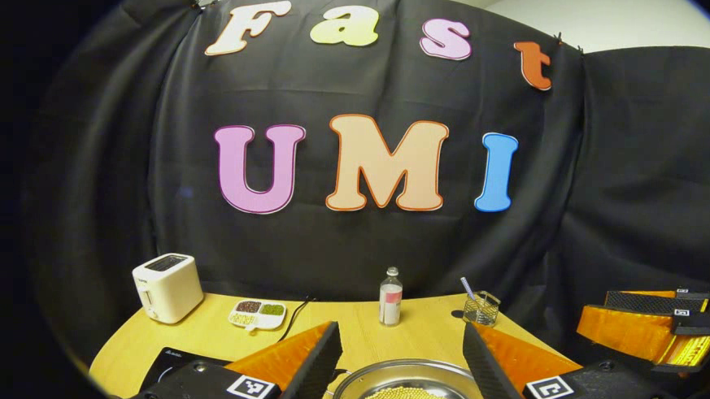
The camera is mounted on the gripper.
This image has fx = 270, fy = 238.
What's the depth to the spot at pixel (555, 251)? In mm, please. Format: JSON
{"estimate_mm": 727}
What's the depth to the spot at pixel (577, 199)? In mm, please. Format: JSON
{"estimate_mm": 644}
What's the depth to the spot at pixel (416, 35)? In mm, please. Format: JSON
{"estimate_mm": 656}
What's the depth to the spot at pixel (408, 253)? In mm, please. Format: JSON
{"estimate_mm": 749}
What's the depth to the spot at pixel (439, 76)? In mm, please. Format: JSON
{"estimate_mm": 669}
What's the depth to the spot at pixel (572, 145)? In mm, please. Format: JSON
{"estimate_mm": 651}
